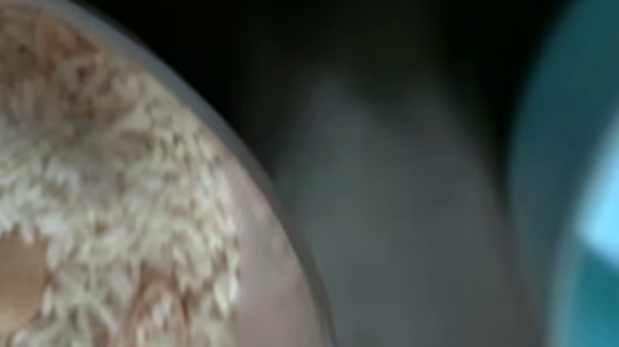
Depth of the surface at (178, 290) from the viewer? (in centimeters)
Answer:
11.9 centimeters, roughly.
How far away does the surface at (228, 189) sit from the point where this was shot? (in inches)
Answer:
4.6 inches, roughly.
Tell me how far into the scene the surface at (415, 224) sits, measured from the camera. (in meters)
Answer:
The surface at (415, 224) sits about 0.141 meters away.
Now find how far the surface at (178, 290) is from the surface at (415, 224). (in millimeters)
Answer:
Roughly 47 millimeters.
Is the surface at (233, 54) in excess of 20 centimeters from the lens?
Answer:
No.
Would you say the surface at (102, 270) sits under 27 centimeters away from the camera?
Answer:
Yes.
